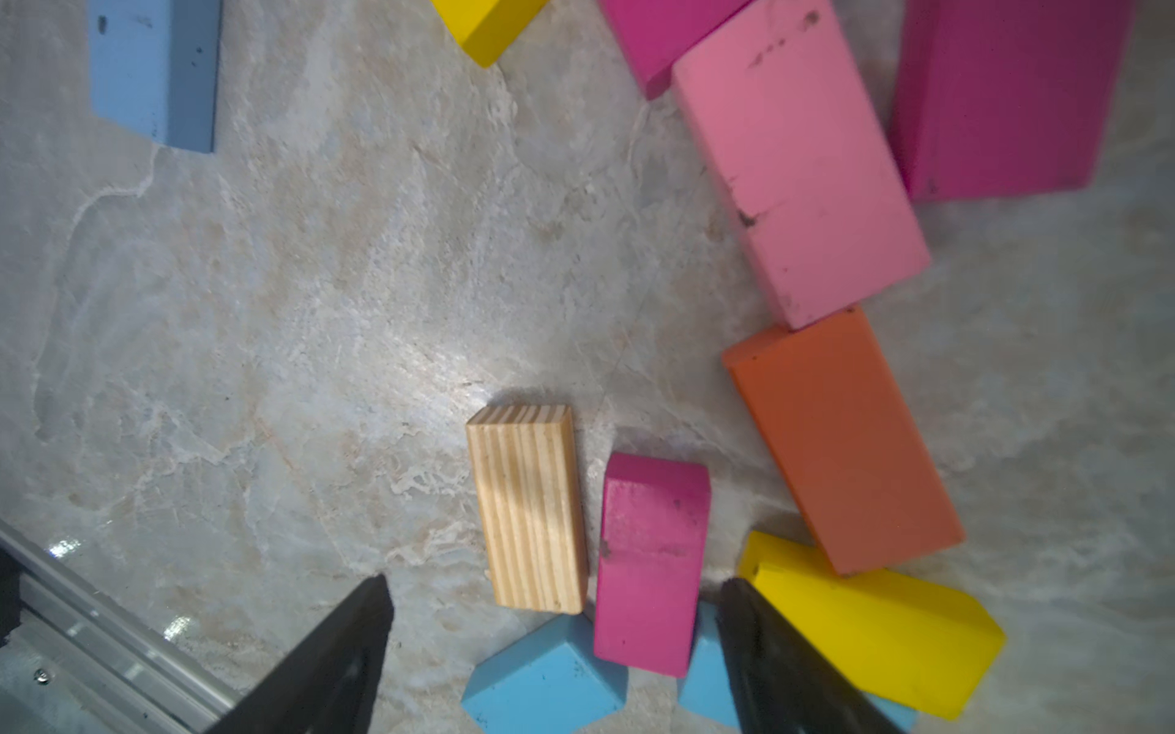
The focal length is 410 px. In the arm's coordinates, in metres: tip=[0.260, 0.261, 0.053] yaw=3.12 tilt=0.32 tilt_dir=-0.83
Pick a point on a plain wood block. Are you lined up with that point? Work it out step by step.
Plain wood block: at (527, 509)
Spot straight below the gripper: (591, 507)
Offset right in the picture ≈ -0.018 m
Offset up in the picture ≈ 0.003 m
Picture right, in the arm's axes = (cos(yaw), sin(yaw)) = (cos(3.12), sin(3.12)) = (-1.000, 0.022)
Picture up, in the arm's axes = (-sin(yaw), cos(yaw)) = (-0.022, -1.000)
Move = offset right × picture right + offset up × picture up = -0.018 × (-1.000, 0.022) + 0.003 × (-0.022, -1.000) = (0.018, -0.003) m
Goal = tip + move = (0.260, 0.261) + (0.018, -0.003) = (0.278, 0.258) m
Distance to move = √(0.018² + (-0.003)²) = 0.018 m
Lined up (within 0.02 m)? 0.018 < 0.02, so yes
